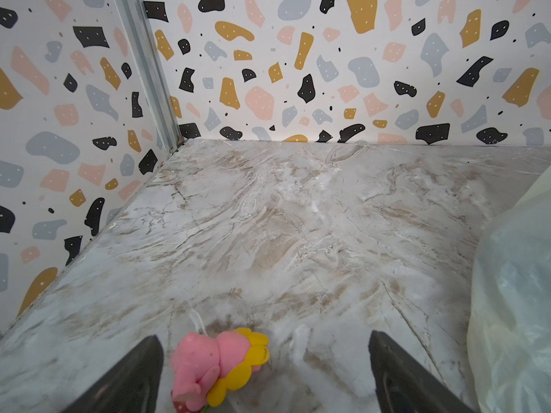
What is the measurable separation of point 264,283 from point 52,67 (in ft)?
1.188

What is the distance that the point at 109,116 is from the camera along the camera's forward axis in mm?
370

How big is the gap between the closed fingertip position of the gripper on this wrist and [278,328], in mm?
109

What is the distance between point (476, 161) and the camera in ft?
1.253

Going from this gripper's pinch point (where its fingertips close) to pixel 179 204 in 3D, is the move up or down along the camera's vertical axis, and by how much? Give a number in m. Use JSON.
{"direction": "up", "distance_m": 0.057}

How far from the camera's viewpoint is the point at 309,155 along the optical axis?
16.48 inches

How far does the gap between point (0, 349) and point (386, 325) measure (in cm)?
32.6

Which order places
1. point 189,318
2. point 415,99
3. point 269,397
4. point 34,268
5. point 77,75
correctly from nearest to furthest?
point 269,397 → point 189,318 → point 34,268 → point 77,75 → point 415,99

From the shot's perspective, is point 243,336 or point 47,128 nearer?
point 243,336

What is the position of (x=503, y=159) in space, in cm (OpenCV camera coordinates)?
(35.7, -6.8, 38.3)

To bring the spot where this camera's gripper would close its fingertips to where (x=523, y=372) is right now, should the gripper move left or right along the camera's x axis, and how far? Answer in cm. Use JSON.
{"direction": "right", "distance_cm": 13.6}

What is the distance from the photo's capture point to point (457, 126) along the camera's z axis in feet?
1.486

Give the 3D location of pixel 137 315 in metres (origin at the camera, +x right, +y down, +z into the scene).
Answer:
(-0.126, 0.093, 0.202)

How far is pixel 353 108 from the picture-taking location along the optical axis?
0.456m

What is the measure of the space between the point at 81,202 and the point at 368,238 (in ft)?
1.294

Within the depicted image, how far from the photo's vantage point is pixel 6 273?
242 mm

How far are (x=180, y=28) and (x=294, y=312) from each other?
468 millimetres

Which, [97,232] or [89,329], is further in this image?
[97,232]

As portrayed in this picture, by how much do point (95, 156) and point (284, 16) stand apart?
36.3cm

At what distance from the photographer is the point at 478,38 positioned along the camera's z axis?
0.381 meters

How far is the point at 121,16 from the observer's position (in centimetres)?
38.2

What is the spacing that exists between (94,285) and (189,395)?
17.0 centimetres

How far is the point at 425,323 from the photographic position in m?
0.193

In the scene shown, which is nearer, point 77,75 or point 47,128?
point 47,128

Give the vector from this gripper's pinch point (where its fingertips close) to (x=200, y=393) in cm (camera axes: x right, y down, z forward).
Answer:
(-4.1, 4.9, 4.0)

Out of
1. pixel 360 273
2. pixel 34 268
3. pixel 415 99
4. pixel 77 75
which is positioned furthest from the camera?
pixel 415 99

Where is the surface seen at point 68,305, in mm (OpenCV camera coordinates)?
(-200, 89, 211)
